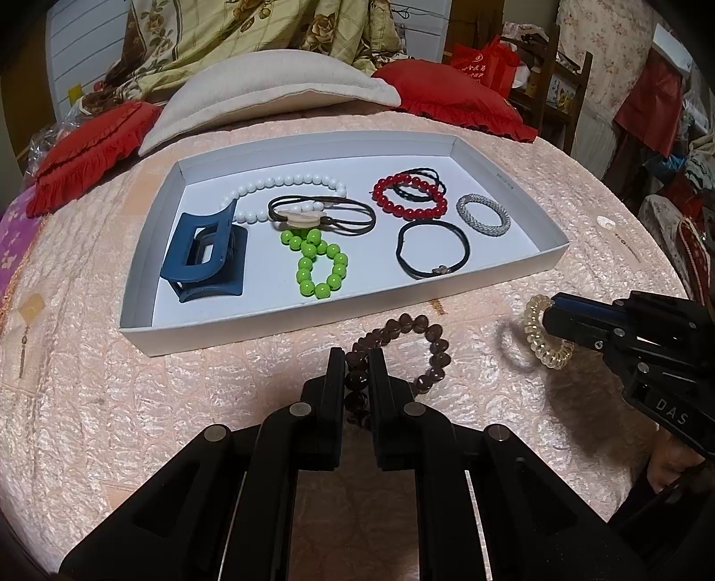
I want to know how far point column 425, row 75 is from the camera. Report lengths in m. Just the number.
0.433
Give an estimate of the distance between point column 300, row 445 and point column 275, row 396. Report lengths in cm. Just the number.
6.9
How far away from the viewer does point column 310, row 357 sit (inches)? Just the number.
5.8
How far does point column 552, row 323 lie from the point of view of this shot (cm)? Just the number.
12.3
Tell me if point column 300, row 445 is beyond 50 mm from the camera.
yep
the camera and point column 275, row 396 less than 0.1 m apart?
nope
